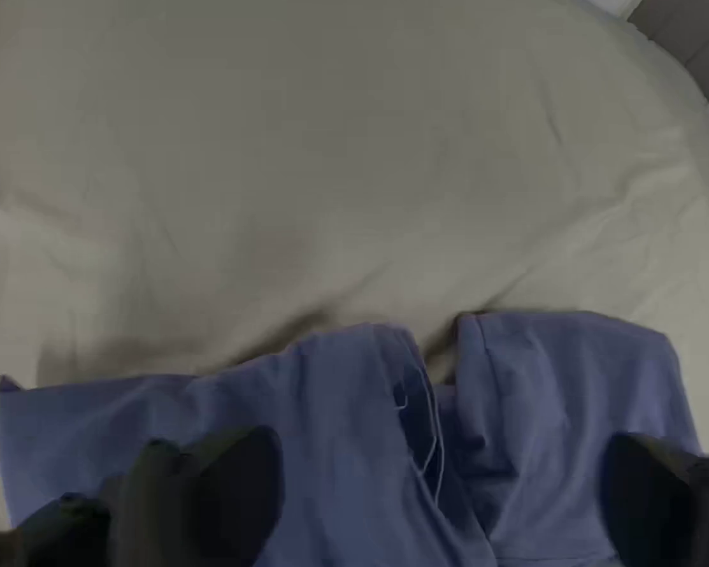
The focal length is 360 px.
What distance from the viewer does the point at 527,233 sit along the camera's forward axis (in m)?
0.249

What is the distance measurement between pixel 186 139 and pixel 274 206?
0.076m

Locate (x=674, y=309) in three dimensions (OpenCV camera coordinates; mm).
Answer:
(331, 31, 275)

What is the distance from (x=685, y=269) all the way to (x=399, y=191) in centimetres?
37.3

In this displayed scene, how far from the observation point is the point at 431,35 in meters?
0.315

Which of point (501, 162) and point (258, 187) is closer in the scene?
point (258, 187)

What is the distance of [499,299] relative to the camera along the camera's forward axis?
22.5cm

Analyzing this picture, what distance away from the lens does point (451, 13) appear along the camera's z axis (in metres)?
0.351

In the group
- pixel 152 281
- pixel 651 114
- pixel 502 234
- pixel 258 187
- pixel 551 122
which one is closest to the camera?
pixel 152 281

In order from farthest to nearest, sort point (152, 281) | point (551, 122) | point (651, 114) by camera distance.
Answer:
point (651, 114)
point (551, 122)
point (152, 281)

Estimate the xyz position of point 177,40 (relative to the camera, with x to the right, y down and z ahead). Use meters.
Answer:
(-0.156, -0.188, 0.233)

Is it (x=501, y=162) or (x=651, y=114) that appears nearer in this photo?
(x=501, y=162)

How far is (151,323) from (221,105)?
0.147m

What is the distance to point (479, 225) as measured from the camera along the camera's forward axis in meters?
0.239

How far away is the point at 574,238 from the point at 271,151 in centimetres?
24.8

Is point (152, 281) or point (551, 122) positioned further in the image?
point (551, 122)

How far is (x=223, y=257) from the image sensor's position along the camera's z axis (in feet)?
0.617

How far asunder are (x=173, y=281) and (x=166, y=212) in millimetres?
41

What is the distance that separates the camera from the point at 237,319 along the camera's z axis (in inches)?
7.10

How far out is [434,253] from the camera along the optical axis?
0.222m

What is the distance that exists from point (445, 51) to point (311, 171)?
0.219 metres

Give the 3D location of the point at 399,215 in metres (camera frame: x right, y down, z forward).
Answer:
(0.027, -0.043, 0.225)

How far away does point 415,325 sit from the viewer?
202mm
